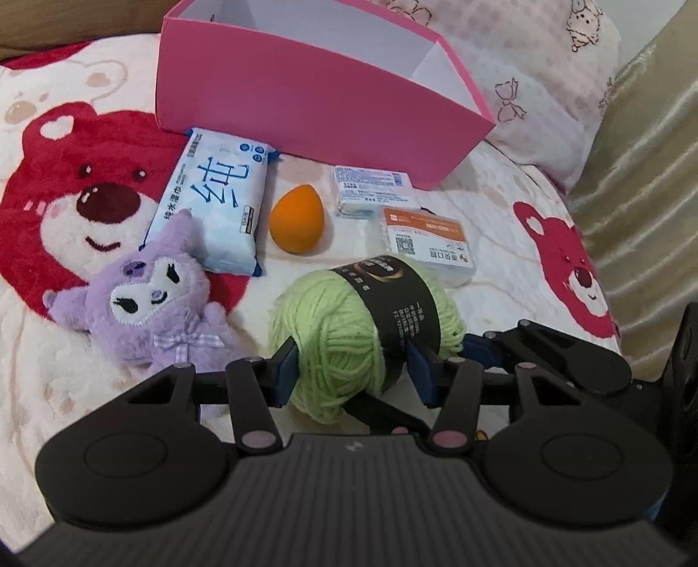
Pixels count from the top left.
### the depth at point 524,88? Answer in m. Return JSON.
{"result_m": 0.418}

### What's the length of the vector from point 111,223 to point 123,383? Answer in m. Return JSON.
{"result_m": 0.106}

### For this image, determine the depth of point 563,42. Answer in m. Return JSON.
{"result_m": 0.365}

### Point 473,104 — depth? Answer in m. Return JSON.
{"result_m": 0.290}

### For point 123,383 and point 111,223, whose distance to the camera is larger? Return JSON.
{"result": "point 111,223"}

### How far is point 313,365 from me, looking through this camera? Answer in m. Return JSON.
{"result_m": 0.142}

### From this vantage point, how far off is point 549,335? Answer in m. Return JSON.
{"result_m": 0.172}

